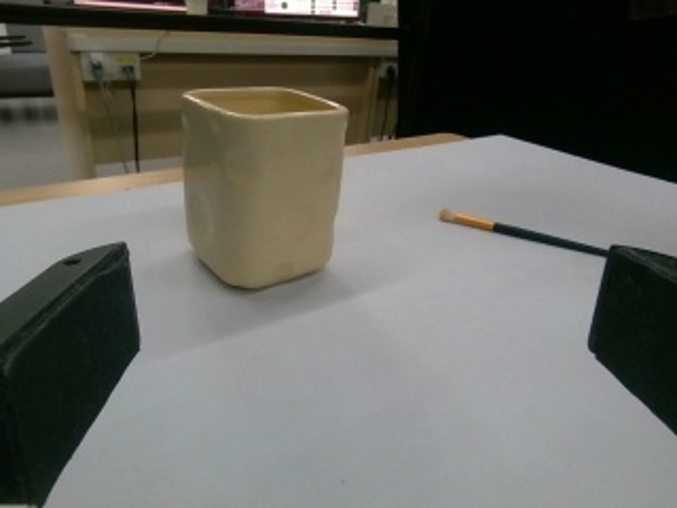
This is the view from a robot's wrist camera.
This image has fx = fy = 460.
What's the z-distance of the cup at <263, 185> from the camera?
10.0 in.

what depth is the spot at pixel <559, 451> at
8.1 in.

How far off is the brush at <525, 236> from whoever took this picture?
16.0 in.

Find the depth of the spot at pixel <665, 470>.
8.0 in.

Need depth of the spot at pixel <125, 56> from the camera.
55.1 in.

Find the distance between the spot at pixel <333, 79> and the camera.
73.8 in.

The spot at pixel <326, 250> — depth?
12.2 in.

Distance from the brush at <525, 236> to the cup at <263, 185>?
10.1 in.

